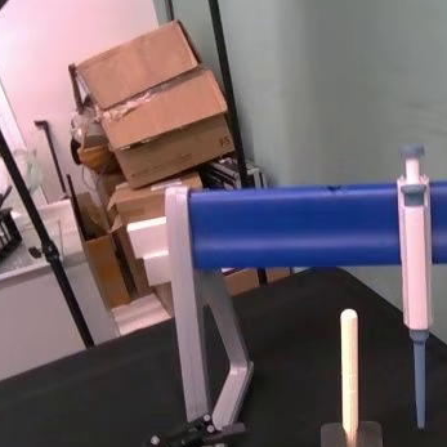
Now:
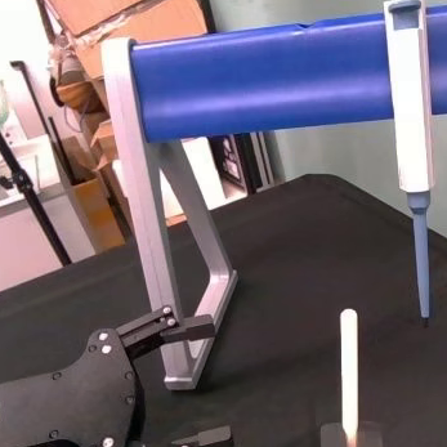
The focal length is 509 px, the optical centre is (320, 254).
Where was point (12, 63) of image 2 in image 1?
[36, 123]
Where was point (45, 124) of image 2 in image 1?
[63, 181]
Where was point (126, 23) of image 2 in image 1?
[151, 101]
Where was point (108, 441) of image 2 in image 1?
out of view
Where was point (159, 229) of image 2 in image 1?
[199, 341]
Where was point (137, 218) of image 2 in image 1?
[181, 330]
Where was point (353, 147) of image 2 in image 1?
hidden
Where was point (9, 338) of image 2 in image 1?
[45, 415]
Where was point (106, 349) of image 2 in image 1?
out of view
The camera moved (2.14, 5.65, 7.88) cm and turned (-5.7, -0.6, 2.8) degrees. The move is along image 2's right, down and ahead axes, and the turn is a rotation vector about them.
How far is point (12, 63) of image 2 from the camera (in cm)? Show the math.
In image 1: (36, 123)
Lens distortion: small
Without the rotation = (36, 123) rotated by (5.7, 0.6, -2.8) degrees = (27, 83)
Shift in y = 83 - 63 = 20 px
Pixels from centre = 83 - 254 = -171 px
Depth = (focal length * move down - pixels from centre * move ahead) / shift = (509 * 5.65 - (-171) * 7.88) / 20 = (2875.85 - (-1347.48)) / 20 = 4223.33 / 20 = 211.2 cm
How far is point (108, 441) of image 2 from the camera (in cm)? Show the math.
In image 1: out of view, so can't triangulate
Depth ~ 27.8 cm
